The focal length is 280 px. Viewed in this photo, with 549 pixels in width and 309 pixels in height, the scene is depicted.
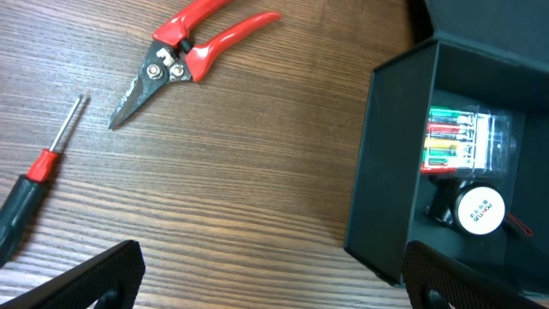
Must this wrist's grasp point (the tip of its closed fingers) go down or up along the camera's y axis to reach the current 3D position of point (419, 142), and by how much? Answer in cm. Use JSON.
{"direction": "up", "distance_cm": 4.3}

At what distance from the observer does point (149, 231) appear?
0.235 m

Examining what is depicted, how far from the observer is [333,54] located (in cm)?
26.7

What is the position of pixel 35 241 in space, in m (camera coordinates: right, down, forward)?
(-0.189, 0.068, 0.218)

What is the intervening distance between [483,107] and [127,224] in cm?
37.3

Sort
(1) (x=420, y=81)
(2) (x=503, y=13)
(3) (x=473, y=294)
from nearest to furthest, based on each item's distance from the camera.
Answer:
(3) (x=473, y=294), (1) (x=420, y=81), (2) (x=503, y=13)

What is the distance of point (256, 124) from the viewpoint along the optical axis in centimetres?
25.2

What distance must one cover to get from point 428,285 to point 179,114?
0.215m

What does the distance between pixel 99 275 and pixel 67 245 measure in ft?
0.645

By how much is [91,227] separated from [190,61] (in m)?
0.158

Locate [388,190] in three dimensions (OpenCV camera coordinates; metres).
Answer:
(0.091, 0.029, 0.223)

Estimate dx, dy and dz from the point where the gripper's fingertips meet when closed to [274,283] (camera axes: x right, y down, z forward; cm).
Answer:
(0.0, 8.5, 16.2)

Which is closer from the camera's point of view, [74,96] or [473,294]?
[473,294]

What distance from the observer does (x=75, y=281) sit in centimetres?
6.5

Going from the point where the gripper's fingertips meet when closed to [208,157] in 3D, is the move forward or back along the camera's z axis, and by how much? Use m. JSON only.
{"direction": "forward", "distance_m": 0.149}

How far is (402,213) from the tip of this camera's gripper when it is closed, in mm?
142

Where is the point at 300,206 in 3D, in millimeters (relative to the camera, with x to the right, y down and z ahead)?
(24, 48, 262)

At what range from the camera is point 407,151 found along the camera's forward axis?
21.0cm

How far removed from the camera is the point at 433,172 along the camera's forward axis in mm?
278

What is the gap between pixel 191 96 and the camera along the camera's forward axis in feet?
0.789

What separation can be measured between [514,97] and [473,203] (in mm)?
118

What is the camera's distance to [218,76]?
24.5 cm

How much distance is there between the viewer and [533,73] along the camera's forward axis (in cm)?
22.3

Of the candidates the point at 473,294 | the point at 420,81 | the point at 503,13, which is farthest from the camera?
the point at 503,13

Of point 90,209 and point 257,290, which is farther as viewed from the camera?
point 257,290

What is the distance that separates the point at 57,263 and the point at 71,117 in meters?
0.118

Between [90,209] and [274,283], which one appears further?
[274,283]
